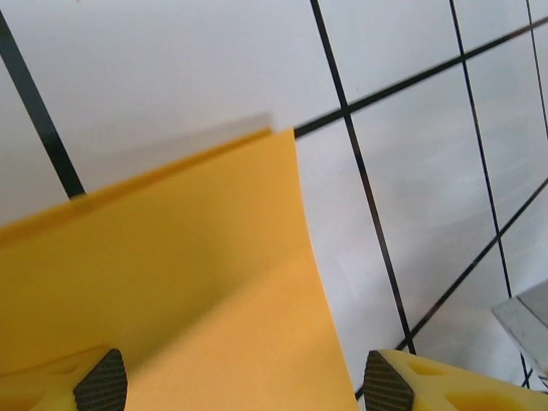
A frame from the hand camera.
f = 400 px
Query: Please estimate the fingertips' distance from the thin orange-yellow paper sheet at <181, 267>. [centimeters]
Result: Close to 3.0 cm.
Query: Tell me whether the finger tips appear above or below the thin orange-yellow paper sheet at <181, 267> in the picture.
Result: The finger tips appear below the thin orange-yellow paper sheet at <181, 267> in the picture.
